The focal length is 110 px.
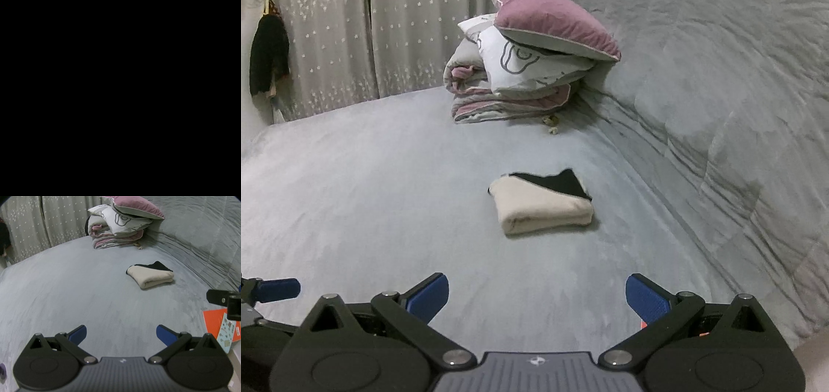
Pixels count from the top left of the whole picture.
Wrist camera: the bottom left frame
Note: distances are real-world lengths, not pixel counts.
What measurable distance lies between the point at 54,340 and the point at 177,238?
2.735ft

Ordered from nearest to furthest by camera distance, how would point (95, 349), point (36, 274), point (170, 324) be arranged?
1. point (95, 349)
2. point (170, 324)
3. point (36, 274)

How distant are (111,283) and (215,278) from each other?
1.861 feet

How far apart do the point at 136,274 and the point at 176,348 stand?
0.495 meters

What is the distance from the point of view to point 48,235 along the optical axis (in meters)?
1.652

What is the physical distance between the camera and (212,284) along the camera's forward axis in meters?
0.467

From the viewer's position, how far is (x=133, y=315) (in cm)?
42.3

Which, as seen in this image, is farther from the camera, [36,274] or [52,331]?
[36,274]

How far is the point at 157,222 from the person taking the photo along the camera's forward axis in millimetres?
739

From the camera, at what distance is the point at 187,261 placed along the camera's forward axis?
0.606m

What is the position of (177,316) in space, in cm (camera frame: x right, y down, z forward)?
(21.3, 6.6, 40.1)

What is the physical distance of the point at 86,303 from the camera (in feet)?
1.536

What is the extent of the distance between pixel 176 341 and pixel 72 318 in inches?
16.51

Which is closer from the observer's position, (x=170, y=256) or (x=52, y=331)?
(x=52, y=331)

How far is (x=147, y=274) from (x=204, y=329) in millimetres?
350

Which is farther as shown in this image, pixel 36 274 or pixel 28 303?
pixel 36 274

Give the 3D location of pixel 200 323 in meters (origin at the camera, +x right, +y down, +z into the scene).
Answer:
(0.308, 0.092, 0.368)

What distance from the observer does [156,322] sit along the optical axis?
395mm

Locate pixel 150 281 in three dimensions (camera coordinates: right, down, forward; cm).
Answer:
(12.3, -8.7, 50.5)

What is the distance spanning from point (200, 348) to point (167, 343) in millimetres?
50

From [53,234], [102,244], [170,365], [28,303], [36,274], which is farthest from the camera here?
[53,234]

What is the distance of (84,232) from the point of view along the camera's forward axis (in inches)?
77.88

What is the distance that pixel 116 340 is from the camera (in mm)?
352
